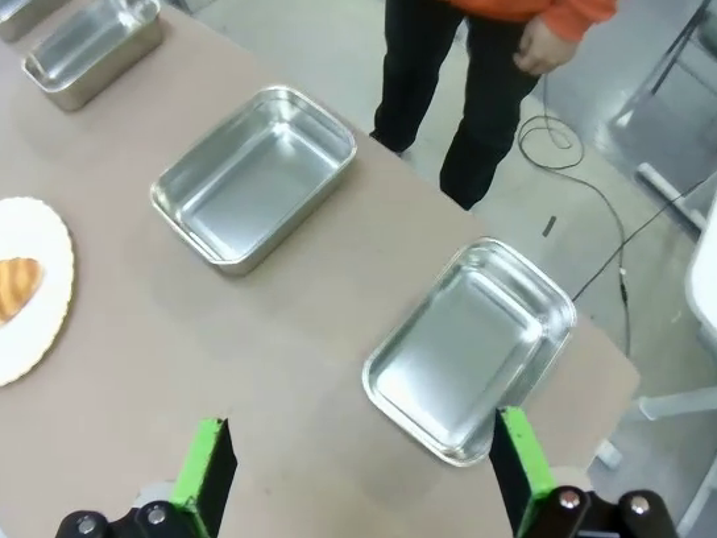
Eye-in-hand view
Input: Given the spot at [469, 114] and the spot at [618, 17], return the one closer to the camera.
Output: spot at [469, 114]
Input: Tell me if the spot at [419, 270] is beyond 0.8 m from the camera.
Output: nope
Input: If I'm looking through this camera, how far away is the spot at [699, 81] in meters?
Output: 1.9
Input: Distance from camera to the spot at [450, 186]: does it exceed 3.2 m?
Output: nope
